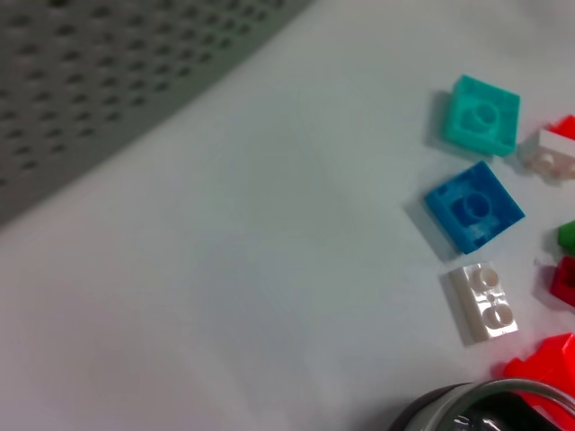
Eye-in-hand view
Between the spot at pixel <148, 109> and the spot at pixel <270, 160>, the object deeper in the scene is the spot at pixel <270, 160>.
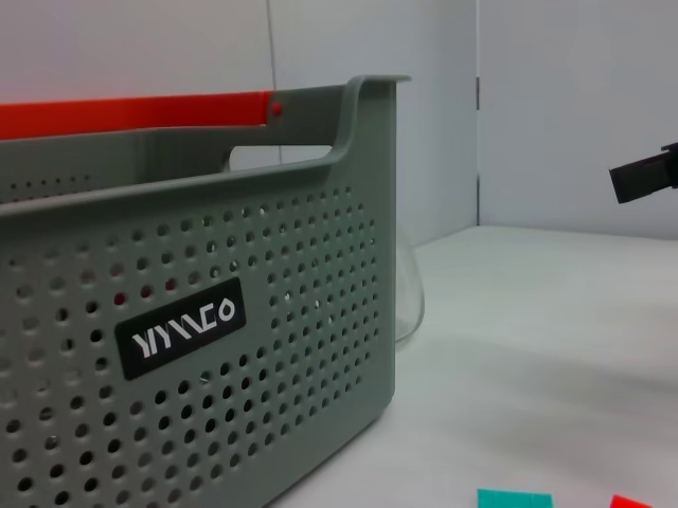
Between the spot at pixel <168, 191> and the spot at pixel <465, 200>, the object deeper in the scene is the spot at pixel <465, 200>.
